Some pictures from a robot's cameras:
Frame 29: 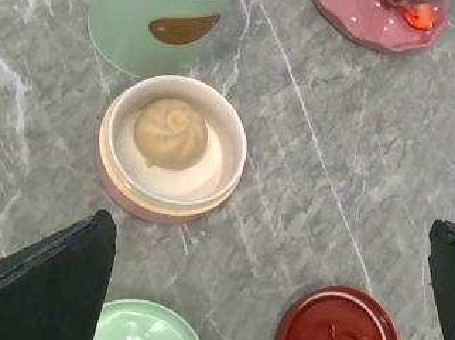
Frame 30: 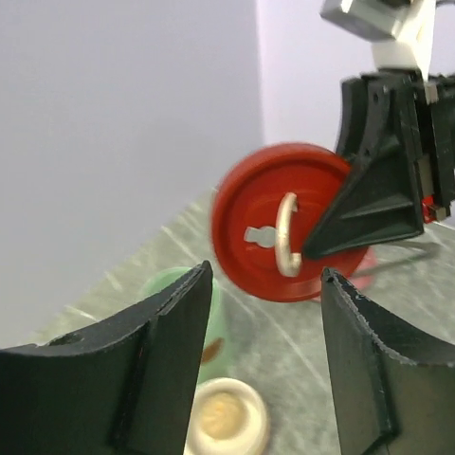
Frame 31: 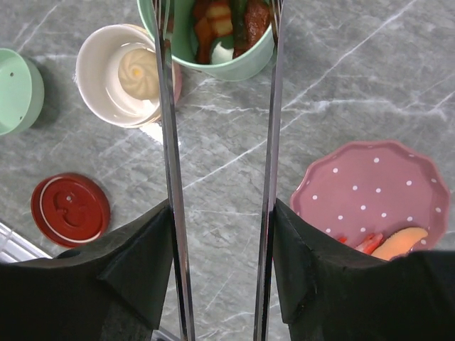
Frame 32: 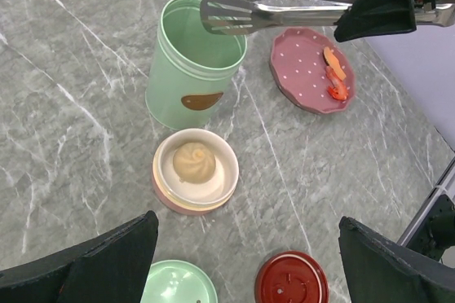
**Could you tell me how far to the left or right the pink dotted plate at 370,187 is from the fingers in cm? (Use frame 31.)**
18.2 cm right

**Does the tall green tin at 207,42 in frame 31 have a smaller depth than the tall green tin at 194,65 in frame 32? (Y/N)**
Y

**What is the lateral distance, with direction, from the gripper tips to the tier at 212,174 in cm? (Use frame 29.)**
6.4 cm left

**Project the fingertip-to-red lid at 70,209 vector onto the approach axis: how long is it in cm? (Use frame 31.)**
approx. 14.0 cm

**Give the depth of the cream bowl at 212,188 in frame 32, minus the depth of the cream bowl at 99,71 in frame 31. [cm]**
11.6 cm

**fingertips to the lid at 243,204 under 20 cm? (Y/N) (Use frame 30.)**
Y

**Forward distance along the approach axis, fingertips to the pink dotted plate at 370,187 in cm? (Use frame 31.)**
approx. 13.2 cm

